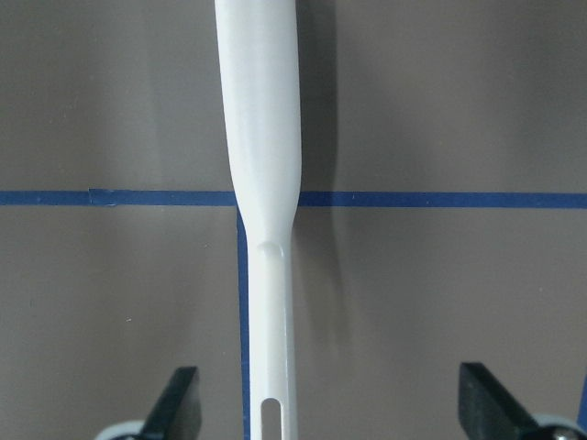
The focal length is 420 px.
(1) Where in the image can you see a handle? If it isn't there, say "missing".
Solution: x=261, y=138
